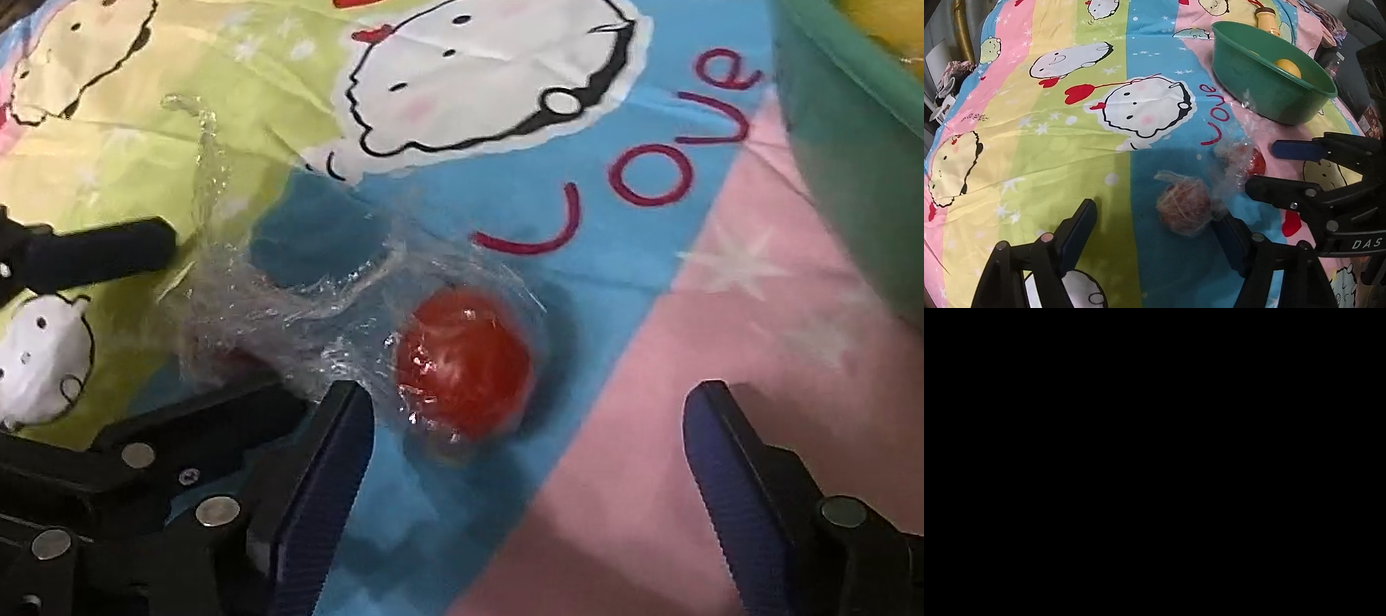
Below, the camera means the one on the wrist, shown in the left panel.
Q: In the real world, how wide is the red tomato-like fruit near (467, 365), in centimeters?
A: 2.7cm.
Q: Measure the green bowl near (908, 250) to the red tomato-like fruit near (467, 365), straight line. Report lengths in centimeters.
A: 9.0cm.
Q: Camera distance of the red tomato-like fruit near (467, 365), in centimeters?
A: 11.8cm.
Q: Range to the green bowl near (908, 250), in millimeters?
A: 101mm.
